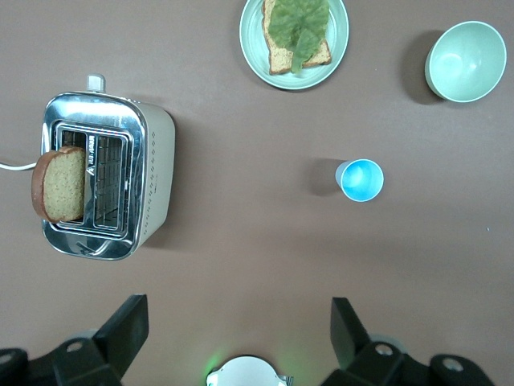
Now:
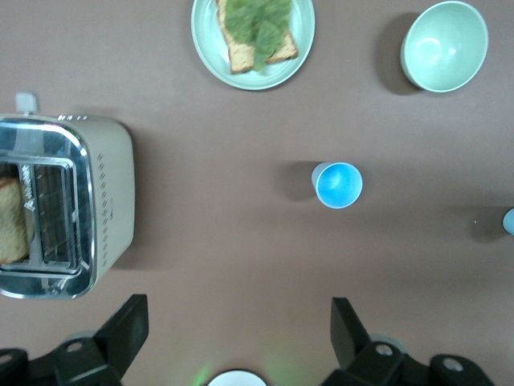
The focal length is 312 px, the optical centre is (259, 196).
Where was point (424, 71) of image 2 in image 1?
[446, 83]
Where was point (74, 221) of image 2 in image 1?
[126, 188]
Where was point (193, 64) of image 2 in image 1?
[236, 64]
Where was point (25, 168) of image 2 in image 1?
[91, 137]
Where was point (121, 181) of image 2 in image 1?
[165, 161]
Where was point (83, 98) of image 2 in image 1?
[135, 87]
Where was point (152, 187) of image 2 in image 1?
[188, 172]
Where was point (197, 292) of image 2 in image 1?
[219, 275]
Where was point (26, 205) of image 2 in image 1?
[88, 170]
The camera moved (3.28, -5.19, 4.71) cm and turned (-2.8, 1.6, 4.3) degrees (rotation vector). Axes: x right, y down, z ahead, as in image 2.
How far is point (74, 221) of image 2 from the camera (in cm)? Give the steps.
Same point in image 1: (126, 188)
Lens distortion: small
Without the rotation = (126, 188) rotated by (2.8, -1.6, -4.3) degrees = (115, 183)
Disparity in x = 115 - 74 = 41 px
Pixels from centre = 115 - 259 = -144 px
Depth = (focal length * move right - pixels from centre * move ahead) / disparity = (312 * 3.28 - (-144) * 4.71) / 41 = (1023.36 - (-678.24)) / 41 = 1701.6 / 41 = 41.5 cm
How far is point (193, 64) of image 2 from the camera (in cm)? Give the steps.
Same point in image 1: (236, 64)
Lens distortion: small
Without the rotation = (236, 64) rotated by (2.8, -1.6, -4.3) degrees = (216, 48)
Disparity in x = 216 - 193 = 23 px
Pixels from centre = 216 - 259 = -43 px
Depth = (focal length * move right - pixels from centre * move ahead) / disparity = (312 * 3.28 - (-43) * 4.71) / 23 = (1023.36 - (-202.53)) / 23 = 1225.89 / 23 = 53.3 cm
